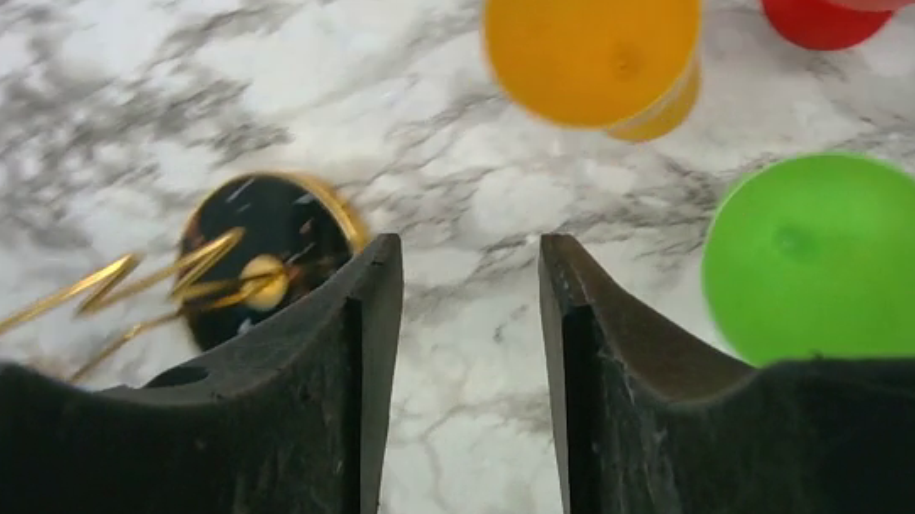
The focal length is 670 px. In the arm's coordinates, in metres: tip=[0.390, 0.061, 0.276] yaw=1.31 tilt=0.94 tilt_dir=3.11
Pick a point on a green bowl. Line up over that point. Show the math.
Green bowl: at (834, 256)
Going straight down, the gripper lands at: (616, 203)
Error right in the image ≈ 0.107 m
Error up in the image ≈ -0.020 m
Image right, in the arm's axes = (cos(yaw), sin(yaw)) = (cos(1.31), sin(1.31)) = (0.258, 0.966)
Image up, in the arm's axes = (-sin(yaw), cos(yaw)) = (-0.966, 0.258)
Move = error right · image right + error up · image up = 0.107 · (0.258, 0.966) + (-0.020) · (-0.966, 0.258) = (0.047, 0.098) m
New position = tip + move = (0.390, 0.061) + (0.047, 0.098) = (0.437, 0.159) m
Distance to move = √(0.047² + 0.098²) = 0.109 m
Lined up to begin with (within 0.02 m)? 0.109 ≥ 0.02, so no
